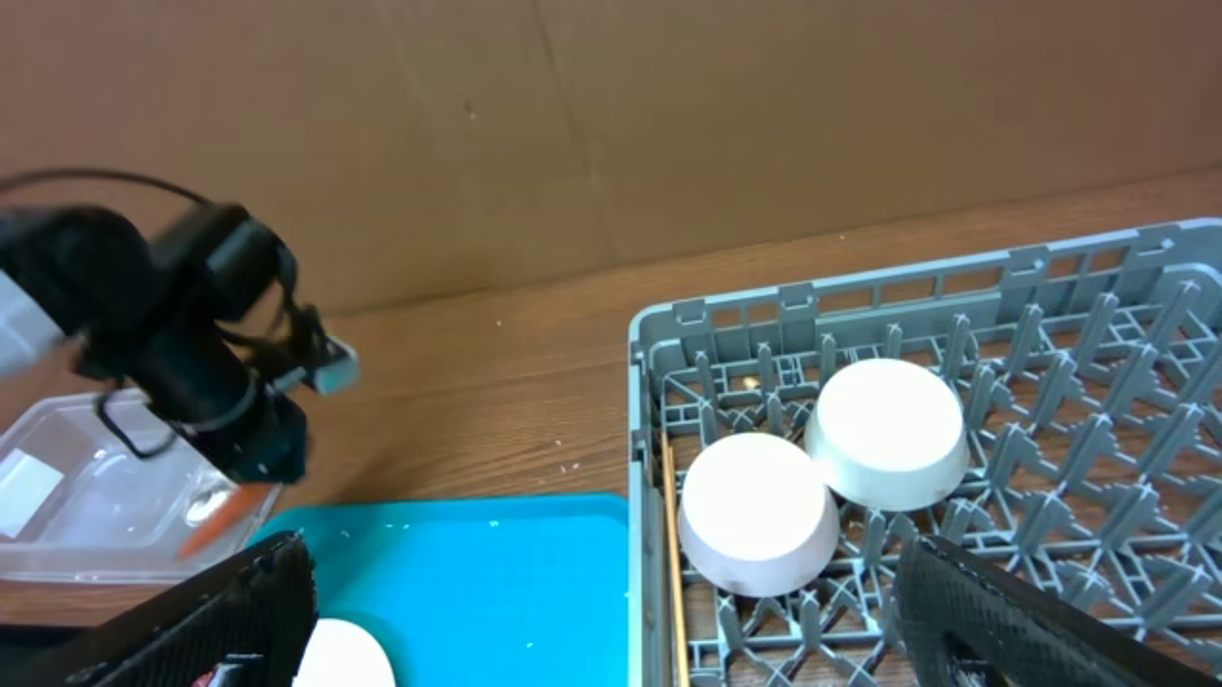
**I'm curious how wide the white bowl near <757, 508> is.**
About 10.8 centimeters

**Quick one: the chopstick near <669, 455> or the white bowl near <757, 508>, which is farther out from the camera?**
The chopstick

